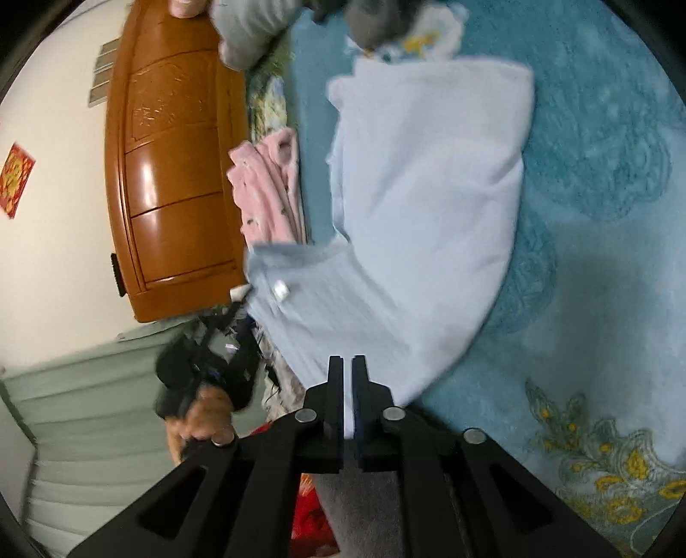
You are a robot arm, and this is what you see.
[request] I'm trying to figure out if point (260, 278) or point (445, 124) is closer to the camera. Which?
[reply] Point (445, 124) is nearer.
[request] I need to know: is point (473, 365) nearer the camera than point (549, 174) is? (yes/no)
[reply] no
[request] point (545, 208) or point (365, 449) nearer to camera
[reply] Point (365, 449), I think.
